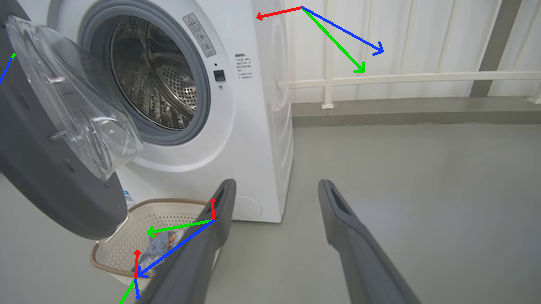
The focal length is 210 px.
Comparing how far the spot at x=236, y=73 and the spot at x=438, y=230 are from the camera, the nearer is the spot at x=236, y=73.
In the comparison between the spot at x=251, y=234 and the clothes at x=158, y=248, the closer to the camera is the clothes at x=158, y=248.
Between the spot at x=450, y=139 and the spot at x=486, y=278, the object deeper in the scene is the spot at x=450, y=139.
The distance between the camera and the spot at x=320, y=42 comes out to 105.3cm.
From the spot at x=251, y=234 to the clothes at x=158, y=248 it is 24.4cm.
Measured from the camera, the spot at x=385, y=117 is 109.5cm away.
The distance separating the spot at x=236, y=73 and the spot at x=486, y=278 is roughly 67.8cm.
